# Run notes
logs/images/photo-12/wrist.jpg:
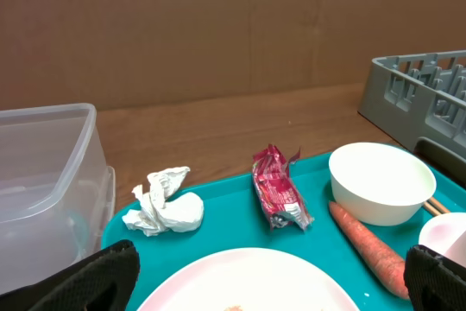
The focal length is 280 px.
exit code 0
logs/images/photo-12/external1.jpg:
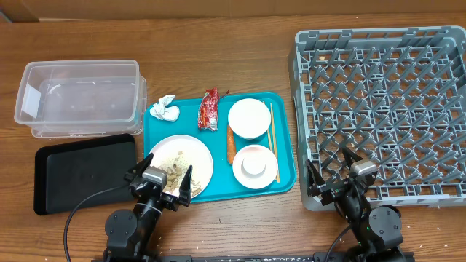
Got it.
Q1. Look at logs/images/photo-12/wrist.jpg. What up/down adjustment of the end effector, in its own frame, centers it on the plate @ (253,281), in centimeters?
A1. down by 13.7 centimeters

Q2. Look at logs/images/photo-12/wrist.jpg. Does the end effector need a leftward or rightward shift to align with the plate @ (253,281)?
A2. left

